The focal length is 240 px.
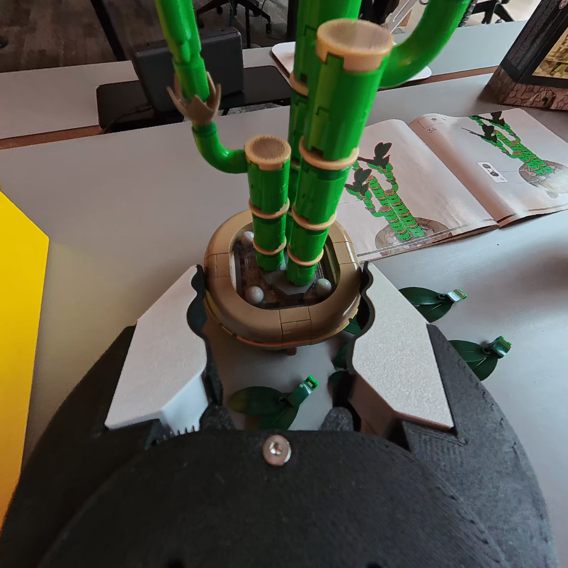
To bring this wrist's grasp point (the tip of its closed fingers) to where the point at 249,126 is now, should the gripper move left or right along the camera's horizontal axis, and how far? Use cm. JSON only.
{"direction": "left", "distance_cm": 4.2}

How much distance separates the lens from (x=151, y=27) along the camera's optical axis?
2140 mm

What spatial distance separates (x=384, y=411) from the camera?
0.062m

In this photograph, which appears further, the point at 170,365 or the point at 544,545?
the point at 170,365

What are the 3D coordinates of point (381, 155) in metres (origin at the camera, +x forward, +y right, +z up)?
(0.272, 0.111, 0.147)

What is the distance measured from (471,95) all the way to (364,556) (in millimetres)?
528

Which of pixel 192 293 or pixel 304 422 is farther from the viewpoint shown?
pixel 304 422

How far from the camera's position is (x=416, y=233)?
0.737 ft

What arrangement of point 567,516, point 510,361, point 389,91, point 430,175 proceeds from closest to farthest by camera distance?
point 567,516
point 510,361
point 430,175
point 389,91

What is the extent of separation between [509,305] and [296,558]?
245 mm

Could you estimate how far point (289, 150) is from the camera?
80mm

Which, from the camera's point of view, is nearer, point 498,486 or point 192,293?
point 498,486

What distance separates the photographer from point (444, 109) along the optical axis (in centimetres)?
33.4

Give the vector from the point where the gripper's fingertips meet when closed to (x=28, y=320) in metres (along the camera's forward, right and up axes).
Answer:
(0.008, -0.172, -0.039)

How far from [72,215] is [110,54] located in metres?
2.651

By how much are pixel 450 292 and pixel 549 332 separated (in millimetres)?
87

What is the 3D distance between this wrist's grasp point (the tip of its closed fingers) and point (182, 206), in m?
0.138

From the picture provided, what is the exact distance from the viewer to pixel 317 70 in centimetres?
5.4

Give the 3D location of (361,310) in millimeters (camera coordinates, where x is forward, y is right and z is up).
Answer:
(106, 34, -12)

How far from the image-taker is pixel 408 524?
0.134ft

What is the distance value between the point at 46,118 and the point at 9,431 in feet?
1.116

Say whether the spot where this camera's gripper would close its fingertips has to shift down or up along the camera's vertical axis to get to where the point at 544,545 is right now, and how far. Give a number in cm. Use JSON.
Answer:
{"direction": "down", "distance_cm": 6.0}

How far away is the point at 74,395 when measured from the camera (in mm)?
65

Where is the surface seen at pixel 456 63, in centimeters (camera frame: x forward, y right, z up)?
(40.7, 29.3, 37.6)

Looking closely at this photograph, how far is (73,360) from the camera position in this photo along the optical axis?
0.529 ft

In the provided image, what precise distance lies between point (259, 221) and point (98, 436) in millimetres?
85

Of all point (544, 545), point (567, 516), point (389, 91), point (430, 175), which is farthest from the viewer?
point (389, 91)
